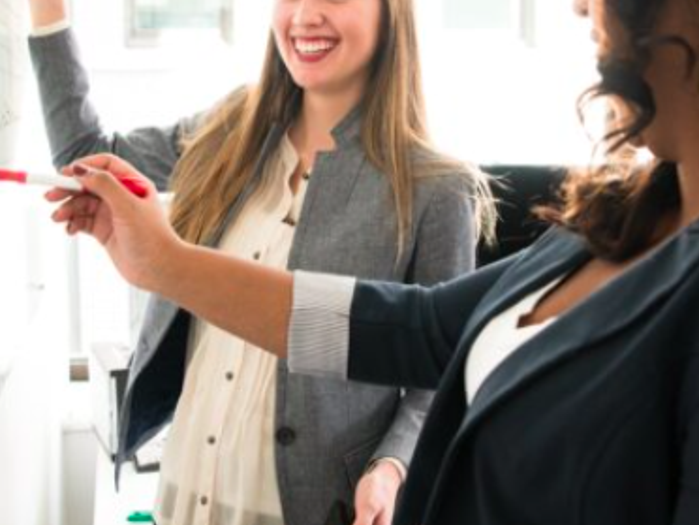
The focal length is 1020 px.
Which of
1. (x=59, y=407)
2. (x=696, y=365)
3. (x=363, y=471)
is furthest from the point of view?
(x=59, y=407)

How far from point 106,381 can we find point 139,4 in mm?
1023

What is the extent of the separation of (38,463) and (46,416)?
0.53ft

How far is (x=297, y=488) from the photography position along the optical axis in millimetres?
1372

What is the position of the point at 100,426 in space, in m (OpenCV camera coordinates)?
(-0.56, 0.37, 2.31)

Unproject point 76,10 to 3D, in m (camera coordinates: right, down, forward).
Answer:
(-0.69, -0.63, 2.54)

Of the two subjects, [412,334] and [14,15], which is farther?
[14,15]

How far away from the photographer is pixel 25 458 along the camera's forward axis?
5.80 ft

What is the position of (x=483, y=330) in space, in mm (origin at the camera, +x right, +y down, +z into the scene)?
(117, 59, 886)

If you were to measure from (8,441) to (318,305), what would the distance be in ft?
2.38

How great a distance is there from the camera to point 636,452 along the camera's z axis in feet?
2.07

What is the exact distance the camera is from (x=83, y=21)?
8.37 feet

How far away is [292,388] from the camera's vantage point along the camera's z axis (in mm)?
1377

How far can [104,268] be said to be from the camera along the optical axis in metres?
2.71

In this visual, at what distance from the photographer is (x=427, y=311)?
3.45 feet

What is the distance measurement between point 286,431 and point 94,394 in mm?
1081

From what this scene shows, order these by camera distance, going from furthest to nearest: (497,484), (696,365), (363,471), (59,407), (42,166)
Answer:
(59,407)
(42,166)
(363,471)
(497,484)
(696,365)

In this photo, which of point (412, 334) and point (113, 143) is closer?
point (412, 334)

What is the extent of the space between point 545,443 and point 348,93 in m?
0.95

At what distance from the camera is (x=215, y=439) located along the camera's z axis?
4.72ft

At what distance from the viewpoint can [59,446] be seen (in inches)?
97.5

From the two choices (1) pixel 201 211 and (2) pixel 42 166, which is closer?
(1) pixel 201 211

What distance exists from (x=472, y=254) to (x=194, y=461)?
1.61 feet
